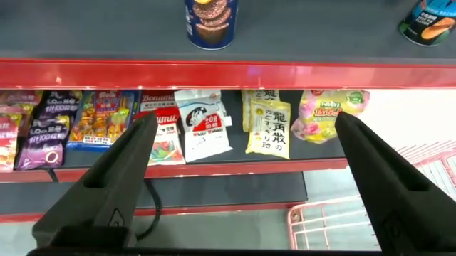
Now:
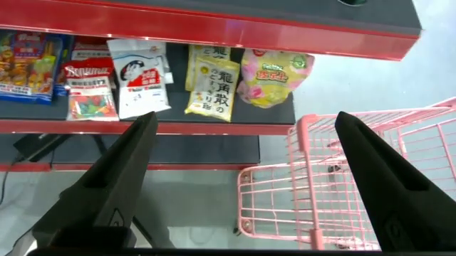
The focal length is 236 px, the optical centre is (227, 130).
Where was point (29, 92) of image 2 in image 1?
[108, 142]
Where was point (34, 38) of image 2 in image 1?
[111, 95]
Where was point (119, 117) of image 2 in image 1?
[185, 160]
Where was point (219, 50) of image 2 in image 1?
[270, 93]
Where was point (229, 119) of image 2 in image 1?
[287, 156]
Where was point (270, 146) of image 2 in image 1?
[315, 182]
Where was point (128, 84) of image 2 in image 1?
[193, 129]
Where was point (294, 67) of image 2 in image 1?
[351, 102]
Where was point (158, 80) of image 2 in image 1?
[220, 124]
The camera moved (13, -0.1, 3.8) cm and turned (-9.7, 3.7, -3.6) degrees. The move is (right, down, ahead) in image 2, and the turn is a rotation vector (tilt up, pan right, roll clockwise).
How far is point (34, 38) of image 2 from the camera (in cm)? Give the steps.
In image 1: (111, 95)
Lens distortion: small
With the camera's turn undone = (111, 95) rotated by (9.7, -3.7, 3.6) degrees = (90, 42)
Disparity in x = 90 − 34 = 56 px
Pixels from centre = 90 − 227 = -137 px
Depth = (focal length × move right − pixels from centre × move ahead) / disparity = (236 × 13 − (-137) × 3.8) / 56 = (3068 − (-520.6)) / 56 = 3588.6 / 56 = 64.1 cm
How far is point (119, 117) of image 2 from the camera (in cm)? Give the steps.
In image 1: (185, 160)
Lens distortion: small
With the camera's turn undone = (185, 160) rotated by (9.7, -3.7, 3.6) degrees = (169, 117)
Disparity in x = 169 − 119 = 50 px
Pixels from centre = 169 − 227 = -58 px
Depth = (focal length × move right − pixels from centre × move ahead) / disparity = (236 × 13 − (-58) × 3.8) / 50 = (3068 − (-220.4)) / 50 = 3288.4 / 50 = 65.8 cm
